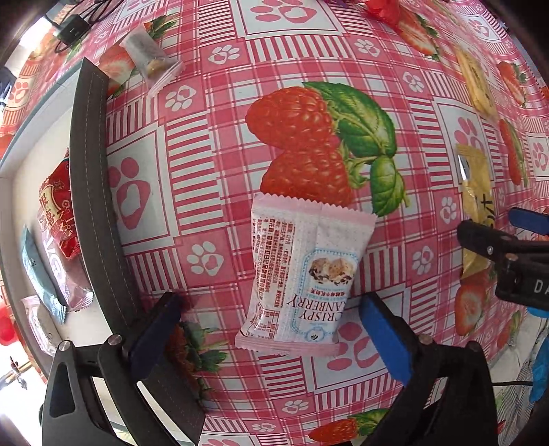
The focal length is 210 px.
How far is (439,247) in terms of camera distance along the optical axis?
0.472 ft

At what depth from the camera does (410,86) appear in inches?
4.94

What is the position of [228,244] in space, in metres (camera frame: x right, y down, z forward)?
(-0.028, 0.007, 0.147)

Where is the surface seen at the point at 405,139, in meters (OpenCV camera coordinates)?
(0.112, -0.078, 0.133)

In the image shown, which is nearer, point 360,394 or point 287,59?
point 287,59

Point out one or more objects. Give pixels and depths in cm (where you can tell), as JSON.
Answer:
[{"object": "bench", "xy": [213, 172], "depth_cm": 14.1}, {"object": "red packet", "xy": [57, 213]}, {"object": "cranberry packet", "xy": [305, 274], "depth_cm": 12.0}, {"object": "dark-rimmed tray", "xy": [90, 192]}]

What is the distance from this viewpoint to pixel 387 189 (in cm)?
13.9

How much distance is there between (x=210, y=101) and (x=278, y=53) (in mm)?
71

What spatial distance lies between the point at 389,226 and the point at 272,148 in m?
0.10

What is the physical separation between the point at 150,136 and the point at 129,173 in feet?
0.11

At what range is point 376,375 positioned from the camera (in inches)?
6.35

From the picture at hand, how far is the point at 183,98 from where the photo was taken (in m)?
0.13

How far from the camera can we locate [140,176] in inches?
5.57

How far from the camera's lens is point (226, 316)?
0.505 feet

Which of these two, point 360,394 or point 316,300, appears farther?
point 360,394

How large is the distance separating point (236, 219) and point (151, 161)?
84 mm

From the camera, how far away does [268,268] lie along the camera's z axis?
121 millimetres
